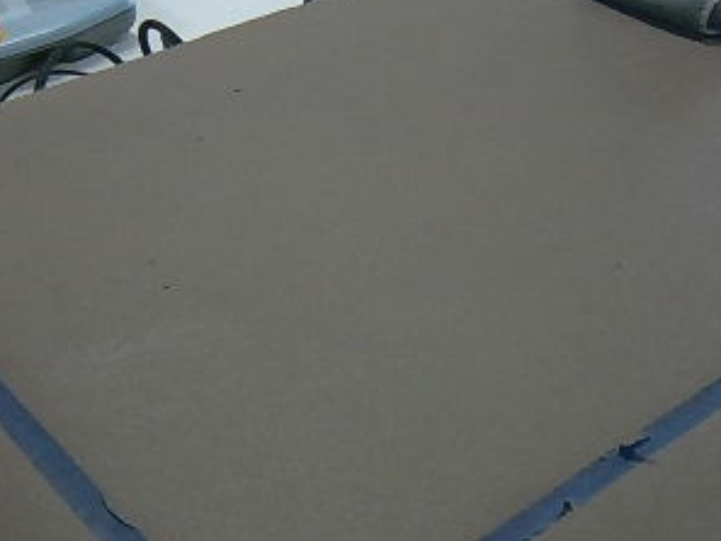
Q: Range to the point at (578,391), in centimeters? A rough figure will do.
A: I'd say 36 cm.
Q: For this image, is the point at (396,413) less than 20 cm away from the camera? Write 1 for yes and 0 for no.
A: 0
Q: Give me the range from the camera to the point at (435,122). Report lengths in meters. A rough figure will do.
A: Looks like 0.53 m.
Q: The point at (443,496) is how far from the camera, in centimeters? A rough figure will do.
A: Its depth is about 32 cm.
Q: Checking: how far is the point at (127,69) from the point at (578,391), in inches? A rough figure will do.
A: Approximately 14 in.
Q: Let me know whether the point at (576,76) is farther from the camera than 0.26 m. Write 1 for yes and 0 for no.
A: 1
